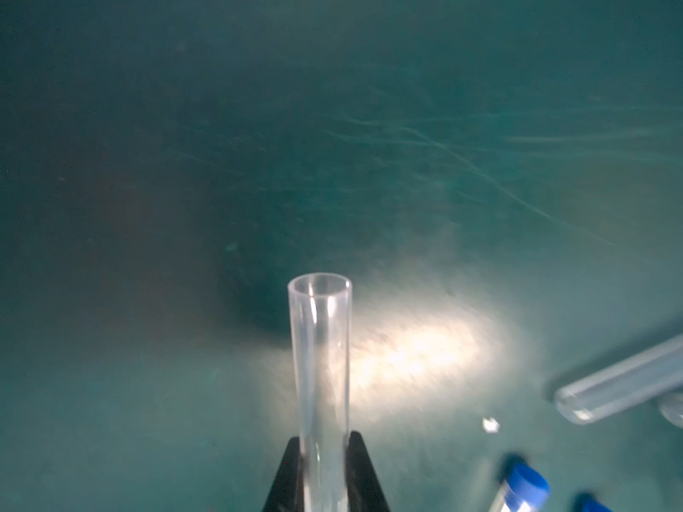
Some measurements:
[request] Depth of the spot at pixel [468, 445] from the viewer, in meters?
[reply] around 0.147 meters
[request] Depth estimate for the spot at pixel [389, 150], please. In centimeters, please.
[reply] around 10.8 centimeters
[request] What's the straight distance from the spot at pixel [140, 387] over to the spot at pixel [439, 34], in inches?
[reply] around 6.7 inches
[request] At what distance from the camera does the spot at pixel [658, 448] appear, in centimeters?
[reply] around 16.8 centimeters
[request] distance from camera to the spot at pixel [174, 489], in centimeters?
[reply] around 12.7 centimeters
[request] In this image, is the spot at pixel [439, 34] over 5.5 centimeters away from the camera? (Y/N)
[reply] Y
